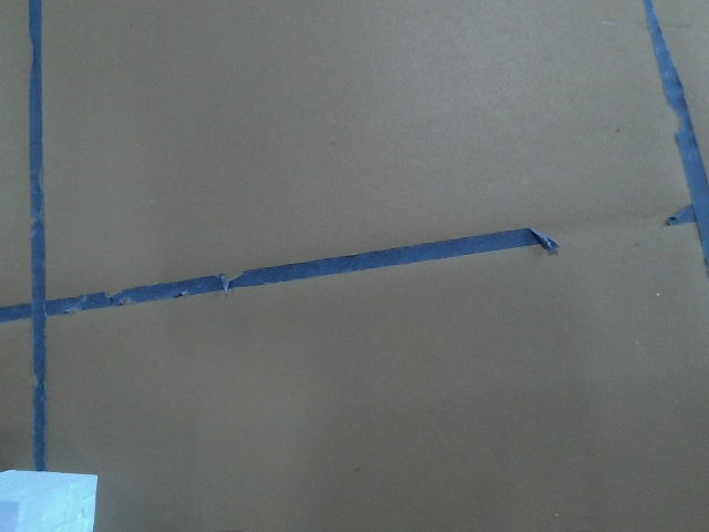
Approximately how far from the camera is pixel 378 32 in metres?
0.318

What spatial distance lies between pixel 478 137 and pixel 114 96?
0.786ft

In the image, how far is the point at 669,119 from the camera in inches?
11.06

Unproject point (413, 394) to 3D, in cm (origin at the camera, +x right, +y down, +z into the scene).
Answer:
(3.2, 7.1, 28.1)

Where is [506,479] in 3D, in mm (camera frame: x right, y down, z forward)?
(79, 112, 267)

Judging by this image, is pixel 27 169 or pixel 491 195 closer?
pixel 491 195

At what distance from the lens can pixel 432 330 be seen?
284mm

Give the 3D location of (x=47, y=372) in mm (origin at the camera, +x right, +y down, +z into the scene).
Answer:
(-193, 68, 319)

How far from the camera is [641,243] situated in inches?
10.76

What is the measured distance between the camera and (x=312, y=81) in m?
0.320

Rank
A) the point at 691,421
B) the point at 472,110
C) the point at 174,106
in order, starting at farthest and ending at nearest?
1. the point at 174,106
2. the point at 472,110
3. the point at 691,421

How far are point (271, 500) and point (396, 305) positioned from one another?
0.422 feet

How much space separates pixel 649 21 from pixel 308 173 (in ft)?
0.704

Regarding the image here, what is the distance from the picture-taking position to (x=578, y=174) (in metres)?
0.284

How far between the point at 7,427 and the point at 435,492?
10.43 inches

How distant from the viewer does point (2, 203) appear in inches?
13.55

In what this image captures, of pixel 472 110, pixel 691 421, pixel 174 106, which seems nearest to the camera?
pixel 691 421

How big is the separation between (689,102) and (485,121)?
0.359ft

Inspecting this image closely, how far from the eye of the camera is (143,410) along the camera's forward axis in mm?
305

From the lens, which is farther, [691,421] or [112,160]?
[112,160]

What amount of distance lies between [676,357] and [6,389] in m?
0.391

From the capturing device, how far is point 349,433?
28.3 centimetres

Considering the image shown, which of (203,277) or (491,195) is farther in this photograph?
(203,277)
